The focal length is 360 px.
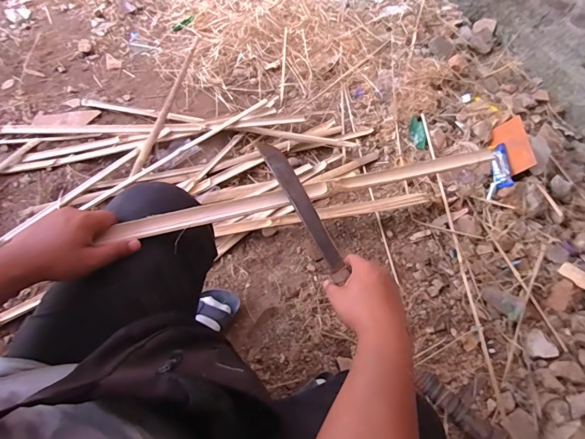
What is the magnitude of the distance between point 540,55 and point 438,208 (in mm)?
798

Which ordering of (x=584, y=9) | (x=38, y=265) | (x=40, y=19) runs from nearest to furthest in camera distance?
(x=38, y=265) < (x=584, y=9) < (x=40, y=19)

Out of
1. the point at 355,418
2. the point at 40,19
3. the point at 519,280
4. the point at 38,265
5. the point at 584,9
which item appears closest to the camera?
the point at 355,418

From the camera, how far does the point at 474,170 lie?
112.0 centimetres

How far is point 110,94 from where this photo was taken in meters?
1.195

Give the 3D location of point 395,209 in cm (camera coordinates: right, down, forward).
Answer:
(30.3, -2.8, 106.8)

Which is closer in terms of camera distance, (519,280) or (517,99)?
(519,280)

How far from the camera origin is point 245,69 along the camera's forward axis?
50.07 inches

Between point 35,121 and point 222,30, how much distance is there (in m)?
0.670

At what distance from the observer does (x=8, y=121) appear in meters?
1.081

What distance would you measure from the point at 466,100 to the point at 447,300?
2.405ft

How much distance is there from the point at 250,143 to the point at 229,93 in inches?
9.22

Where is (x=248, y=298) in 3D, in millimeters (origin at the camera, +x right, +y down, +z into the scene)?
(-108, 195, 895)

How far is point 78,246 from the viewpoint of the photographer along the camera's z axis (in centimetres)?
44.3

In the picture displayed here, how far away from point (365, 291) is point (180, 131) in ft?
2.770

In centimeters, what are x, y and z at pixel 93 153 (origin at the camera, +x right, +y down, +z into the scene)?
(-56.6, -18.8, 104.1)

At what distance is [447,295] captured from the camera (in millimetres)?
965

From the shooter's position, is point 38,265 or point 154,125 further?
point 154,125

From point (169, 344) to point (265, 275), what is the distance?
0.509 m

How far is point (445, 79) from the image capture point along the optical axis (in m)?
1.284

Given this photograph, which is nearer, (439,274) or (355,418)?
(355,418)

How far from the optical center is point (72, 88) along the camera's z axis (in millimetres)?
1181

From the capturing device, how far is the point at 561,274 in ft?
3.177
